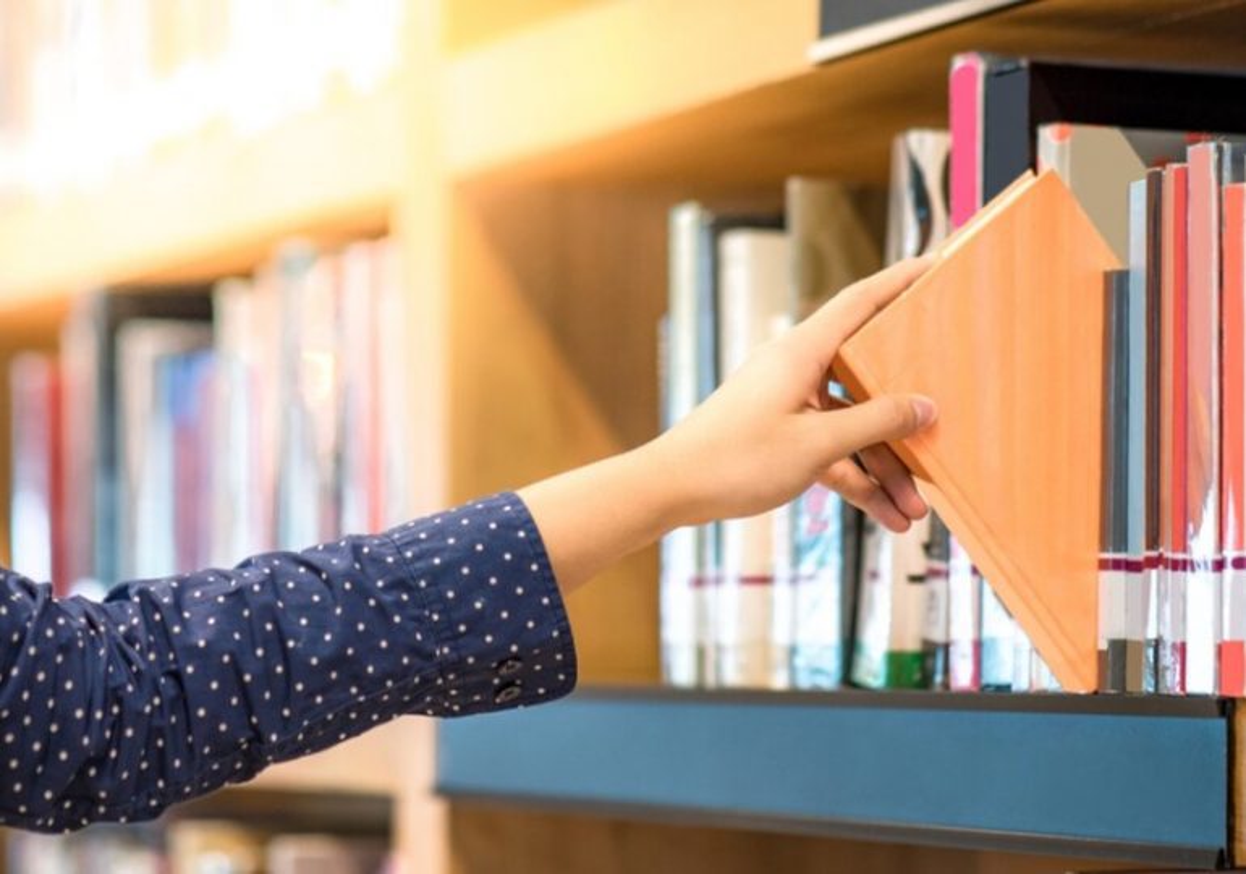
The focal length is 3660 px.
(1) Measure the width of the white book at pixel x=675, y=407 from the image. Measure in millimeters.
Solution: 22 millimeters
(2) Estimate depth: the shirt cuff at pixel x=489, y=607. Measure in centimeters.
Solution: 176.5 centimeters
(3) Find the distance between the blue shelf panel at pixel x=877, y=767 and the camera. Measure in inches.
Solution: 72.4 inches
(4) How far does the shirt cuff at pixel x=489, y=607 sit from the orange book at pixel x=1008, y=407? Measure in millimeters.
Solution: 267 millimeters
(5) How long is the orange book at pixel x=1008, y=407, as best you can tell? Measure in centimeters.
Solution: 23.0 centimeters
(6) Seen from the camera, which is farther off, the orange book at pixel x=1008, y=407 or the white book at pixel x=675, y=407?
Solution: the white book
